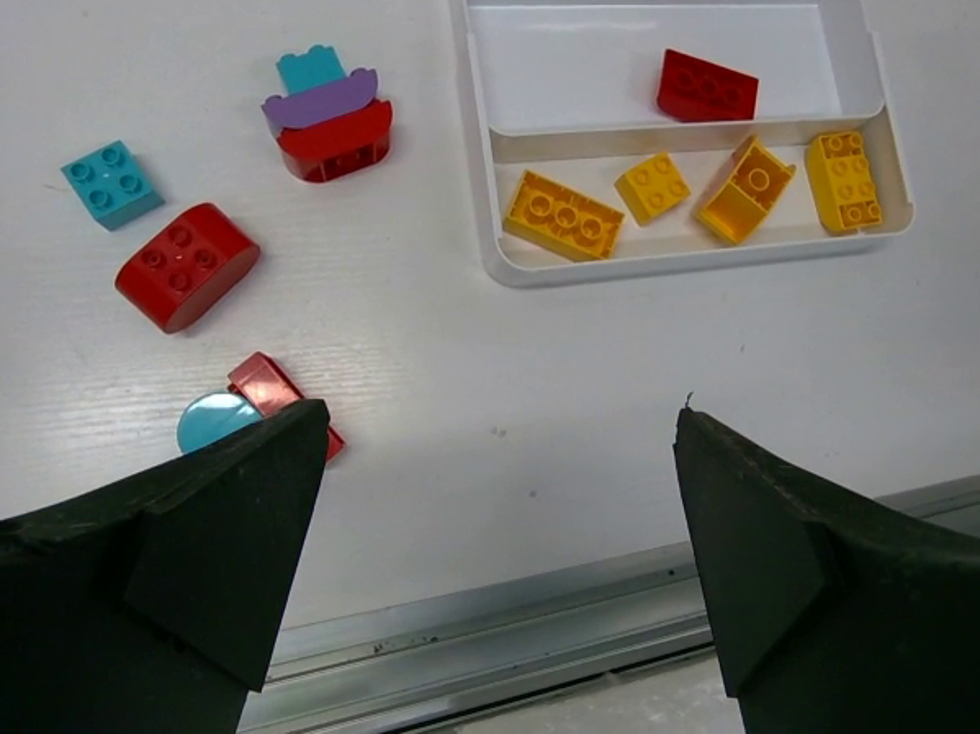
When the purple lego at (321, 103) is pulled away from the yellow lego at (553, 218), which side of the purple lego at (321, 103) goes last, right or left? Answer: right
Which edge should a side-to-side scan start from, right or left, if the yellow lego at (553, 218) is meant to come ahead of the purple lego at (321, 103)? Answer: right
